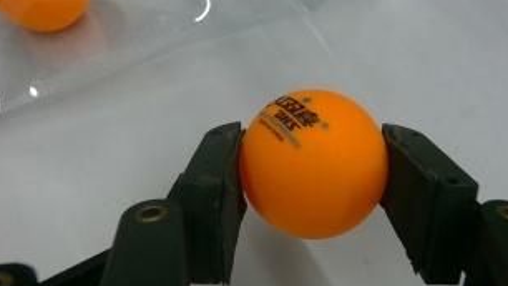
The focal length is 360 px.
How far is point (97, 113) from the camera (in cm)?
15.3
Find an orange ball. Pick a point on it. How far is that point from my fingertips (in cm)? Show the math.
Where the fingertips would meet: at (310, 151), depth ≈ 11.2 cm
Orange ball: at (312, 160), depth ≈ 6.9 cm
Ahead = object depth - fingertip depth = 6.9 - 11.2 = -4.3 cm
Right of the fingertips ≈ -0.3 cm
Down from the fingertips ≈ -0.1 cm
Straight-line distance = √(ahead² + right² + down²) = √((-4.3)² + (-0.3)² + (-0.1)²) = 4.3 cm
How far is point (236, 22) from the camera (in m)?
0.19
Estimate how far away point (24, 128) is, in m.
0.14
